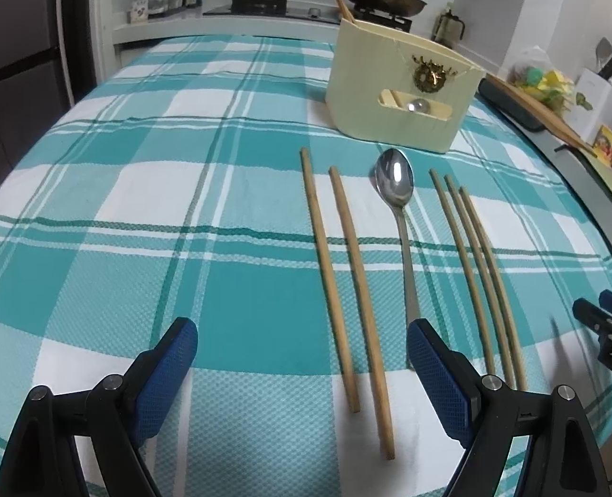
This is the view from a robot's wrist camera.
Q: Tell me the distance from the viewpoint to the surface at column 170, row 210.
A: Its depth is about 20.1 centimeters.
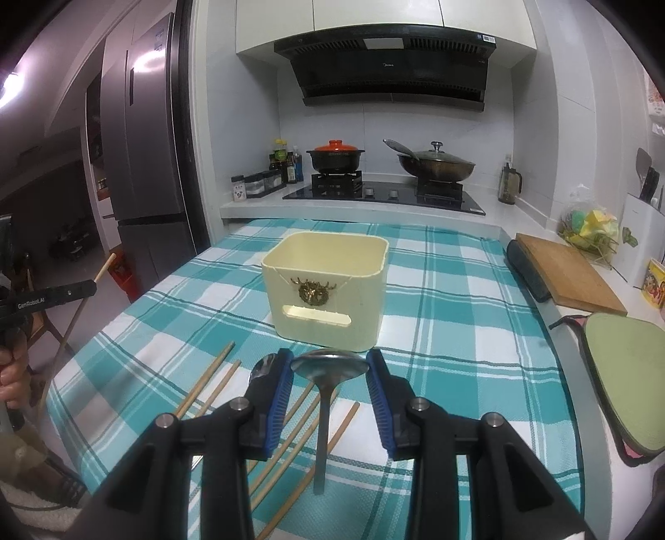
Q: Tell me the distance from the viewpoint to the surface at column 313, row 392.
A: Its depth is about 29.8 centimeters.
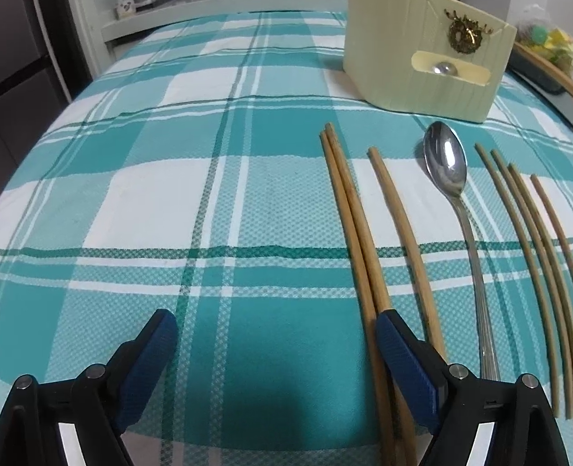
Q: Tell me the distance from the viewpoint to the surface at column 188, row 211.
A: Its depth is about 16.1 centimeters.
